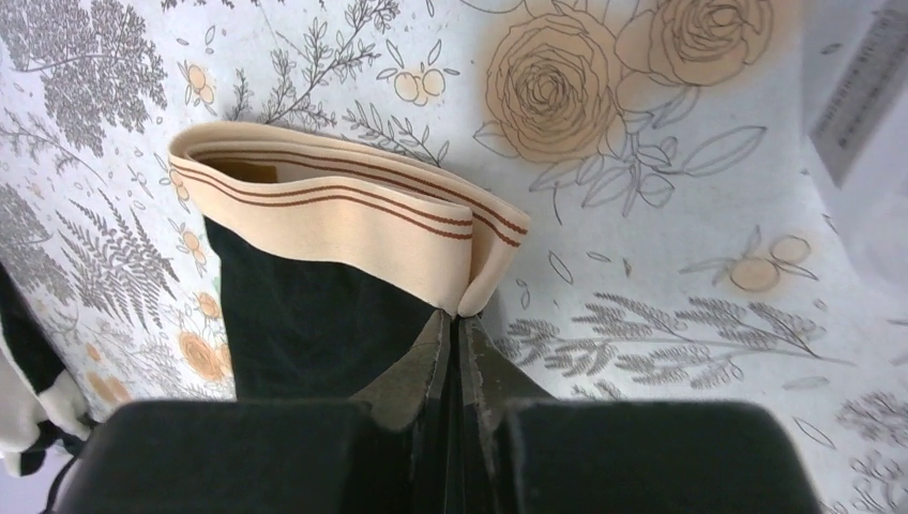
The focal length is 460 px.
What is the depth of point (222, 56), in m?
0.18
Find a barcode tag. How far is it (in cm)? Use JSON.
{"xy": [872, 82], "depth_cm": 8.1}
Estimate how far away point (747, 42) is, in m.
0.11
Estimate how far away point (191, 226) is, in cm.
24.6
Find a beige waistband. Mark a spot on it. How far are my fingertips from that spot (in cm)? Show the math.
Where the fingertips would meet: pixel (456, 319), depth ≈ 14.9 cm
Beige waistband: pixel (329, 200), depth ≈ 15.8 cm
Ahead = object depth - fingertip depth = 15.8 - 14.9 = 0.9 cm
Right of the fingertips ≈ -4.3 cm
Down from the fingertips ≈ -3.9 cm
Distance = √(ahead² + right² + down²) = √(0.9² + (-4.3)² + (-3.9)²) = 5.9 cm
